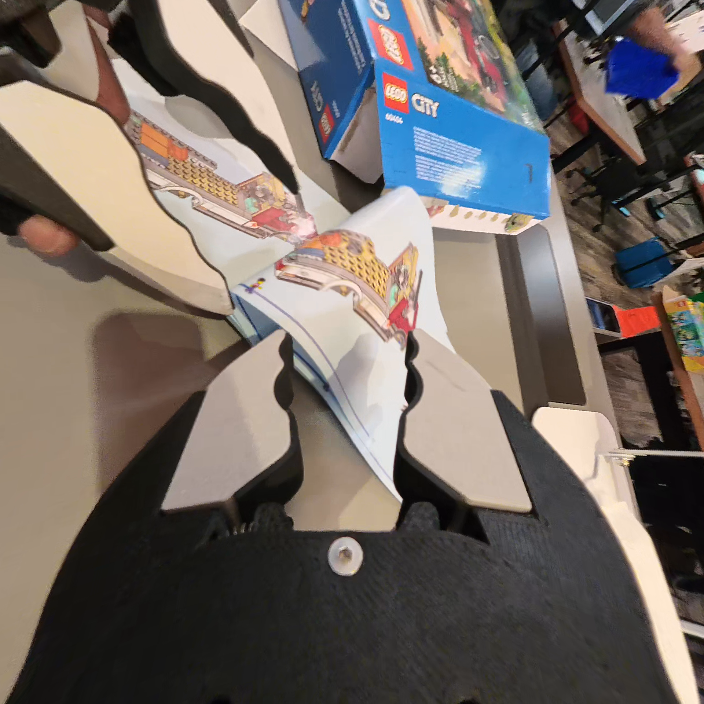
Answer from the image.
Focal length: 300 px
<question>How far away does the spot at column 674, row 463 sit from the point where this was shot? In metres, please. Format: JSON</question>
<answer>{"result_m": 1.381}</answer>
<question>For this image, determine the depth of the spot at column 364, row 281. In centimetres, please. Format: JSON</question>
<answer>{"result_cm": 16.1}</answer>
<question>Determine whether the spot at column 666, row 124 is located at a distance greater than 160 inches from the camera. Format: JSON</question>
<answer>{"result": false}</answer>
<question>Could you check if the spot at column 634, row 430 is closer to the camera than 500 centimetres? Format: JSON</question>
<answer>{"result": true}</answer>
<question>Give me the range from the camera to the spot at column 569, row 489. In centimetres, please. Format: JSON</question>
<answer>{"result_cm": 6.4}</answer>
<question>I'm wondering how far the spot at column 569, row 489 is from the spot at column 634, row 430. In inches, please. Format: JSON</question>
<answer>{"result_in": 124.9}</answer>
